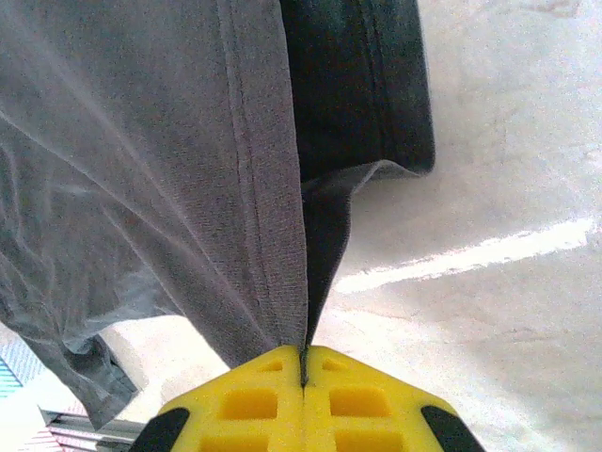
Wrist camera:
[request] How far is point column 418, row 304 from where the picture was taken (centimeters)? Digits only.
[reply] 19
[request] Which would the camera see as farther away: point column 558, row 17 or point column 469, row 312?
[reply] point column 469, row 312
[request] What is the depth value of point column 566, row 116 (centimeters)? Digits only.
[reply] 13
